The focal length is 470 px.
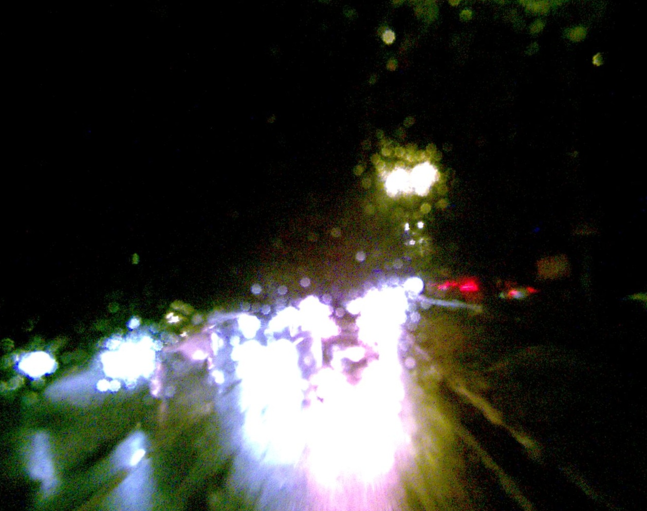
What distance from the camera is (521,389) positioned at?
668 cm

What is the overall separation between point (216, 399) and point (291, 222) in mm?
59127

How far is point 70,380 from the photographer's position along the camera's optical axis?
6649 mm

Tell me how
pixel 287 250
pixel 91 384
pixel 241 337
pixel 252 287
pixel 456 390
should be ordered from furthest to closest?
1. pixel 287 250
2. pixel 252 287
3. pixel 241 337
4. pixel 456 390
5. pixel 91 384

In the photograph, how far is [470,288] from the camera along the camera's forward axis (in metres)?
64.5

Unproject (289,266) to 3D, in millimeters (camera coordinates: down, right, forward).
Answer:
(1581, -4931, 69033)

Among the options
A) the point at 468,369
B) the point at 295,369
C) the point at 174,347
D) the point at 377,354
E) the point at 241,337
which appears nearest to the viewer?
the point at 174,347

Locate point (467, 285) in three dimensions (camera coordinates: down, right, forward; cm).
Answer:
(423, 2010, 6482)

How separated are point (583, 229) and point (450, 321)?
394 inches

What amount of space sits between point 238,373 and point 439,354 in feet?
15.6

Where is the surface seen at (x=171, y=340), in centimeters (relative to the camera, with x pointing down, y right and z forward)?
(150, -268, 819)

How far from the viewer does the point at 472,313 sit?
16220 millimetres

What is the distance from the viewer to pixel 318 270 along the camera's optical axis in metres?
77.8

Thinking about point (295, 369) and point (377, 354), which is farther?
point (377, 354)

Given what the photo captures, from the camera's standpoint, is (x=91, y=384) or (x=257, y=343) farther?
(x=257, y=343)

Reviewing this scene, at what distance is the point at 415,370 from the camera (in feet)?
32.0

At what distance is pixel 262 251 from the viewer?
188ft

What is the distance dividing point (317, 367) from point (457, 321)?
7.04 m

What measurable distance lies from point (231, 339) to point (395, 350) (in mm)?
9186

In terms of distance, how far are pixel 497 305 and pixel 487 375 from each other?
5400 millimetres

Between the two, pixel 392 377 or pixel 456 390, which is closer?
pixel 456 390

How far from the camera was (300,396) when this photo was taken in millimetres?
7629

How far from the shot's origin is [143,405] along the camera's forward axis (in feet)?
23.3
